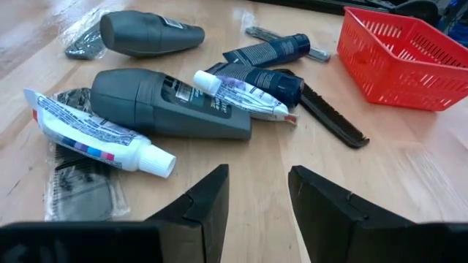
[request] I'm curious how wide the dark grey bottle at pixel [140, 33] is.
[reply] roughly 1.7 in
[request] Sanity check: how long is the dark grey bottle at pixel [140, 33] really?
[reply] roughly 4.1 in
[request] The white toothpaste tube at pixel [77, 130] to the black comb at pixel [337, 124], how far?
[reply] roughly 7.9 in
[request] What's the z-distance of the white toothpaste tube at pixel [77, 130] from the camera?
[reply] roughly 5.7 in
